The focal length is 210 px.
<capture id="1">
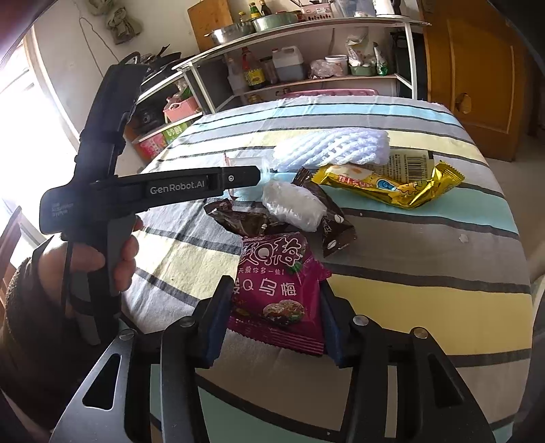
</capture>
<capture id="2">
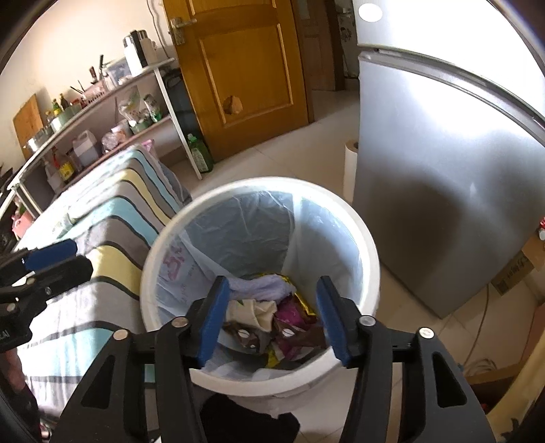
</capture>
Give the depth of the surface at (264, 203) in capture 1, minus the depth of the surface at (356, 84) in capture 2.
-203.1 cm.
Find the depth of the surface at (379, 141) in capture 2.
41.1 cm.
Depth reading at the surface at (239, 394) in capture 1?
9.6 cm.
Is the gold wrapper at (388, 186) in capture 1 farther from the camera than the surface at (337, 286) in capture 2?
No.
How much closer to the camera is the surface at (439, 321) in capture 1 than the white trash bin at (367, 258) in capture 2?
8.6 cm.
